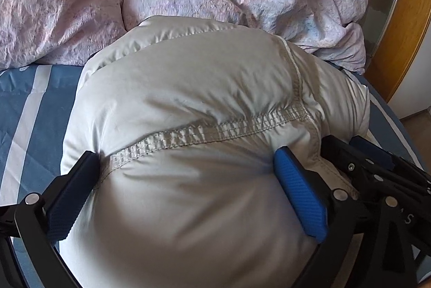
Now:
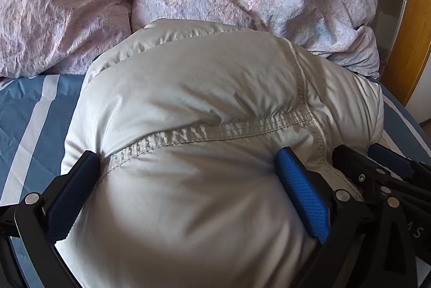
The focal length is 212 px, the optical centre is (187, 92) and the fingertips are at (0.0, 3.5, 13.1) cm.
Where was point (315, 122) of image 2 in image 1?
[310, 118]
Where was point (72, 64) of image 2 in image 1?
[63, 53]
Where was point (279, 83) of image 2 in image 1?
[276, 80]
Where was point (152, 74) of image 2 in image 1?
[150, 74]
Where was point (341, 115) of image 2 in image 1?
[333, 111]
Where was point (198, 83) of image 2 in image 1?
[196, 83]
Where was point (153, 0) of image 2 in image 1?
out of view
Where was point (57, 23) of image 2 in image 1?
[49, 13]
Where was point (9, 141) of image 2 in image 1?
[2, 137]
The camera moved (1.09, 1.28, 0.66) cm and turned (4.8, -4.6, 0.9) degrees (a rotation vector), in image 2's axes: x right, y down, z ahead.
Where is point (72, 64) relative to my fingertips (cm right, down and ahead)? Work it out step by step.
In image 1: (63, 53)
Lens distortion: too large to triangulate
Estimated depth ≈ 29.3 cm
Right of the camera ≈ -18.0 cm
Down from the camera ≈ -4.4 cm
From the fingertips = (right, down, depth) − fingertips = (-18.0, -4.4, 29.3) − (0.0, 3.5, 13.1) = (-18.0, -7.9, 16.2) cm
Between the fingers? no
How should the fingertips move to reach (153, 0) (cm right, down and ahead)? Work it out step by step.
In image 1: out of view, so can't triangulate
Estimated depth ≈ 30.8 cm
Right of the camera ≈ -5.4 cm
Down from the camera ≈ -14.5 cm
From the fingertips = (right, down, depth) − fingertips = (-5.4, -14.5, 30.8) − (0.0, 3.5, 13.1) = (-5.4, -18.0, 17.7) cm
Between the fingers? no
